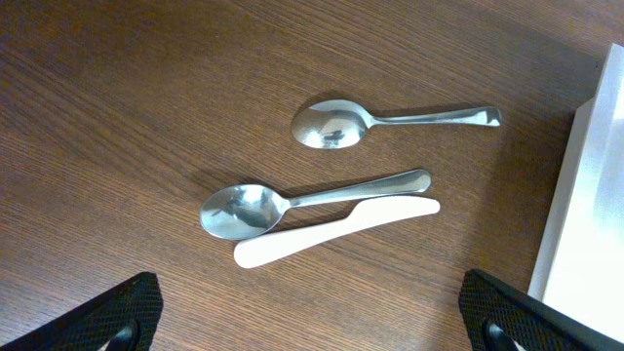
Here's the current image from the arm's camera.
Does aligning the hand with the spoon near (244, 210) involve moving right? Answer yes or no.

no

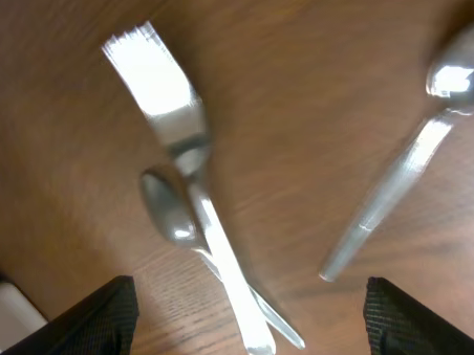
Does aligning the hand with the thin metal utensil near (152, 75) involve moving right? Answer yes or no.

no

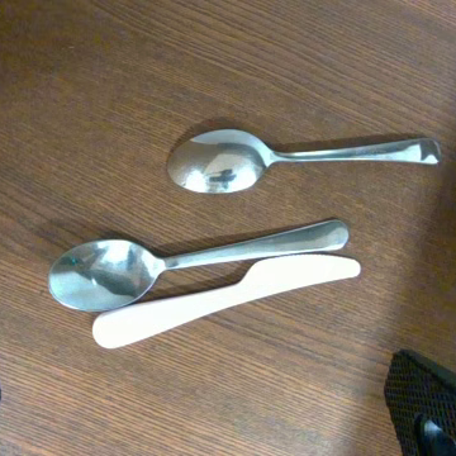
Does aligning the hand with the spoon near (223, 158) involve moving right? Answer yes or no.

yes

